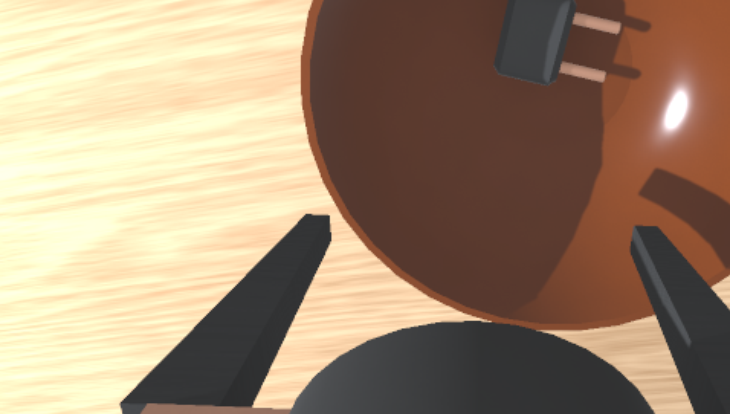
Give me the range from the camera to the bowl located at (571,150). 9.3 inches
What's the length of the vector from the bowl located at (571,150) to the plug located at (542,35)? 2.1 inches
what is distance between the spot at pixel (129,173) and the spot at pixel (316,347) 5.0 inches
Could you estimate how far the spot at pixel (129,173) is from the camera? 12.2 inches
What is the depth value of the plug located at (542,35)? 8.1 inches
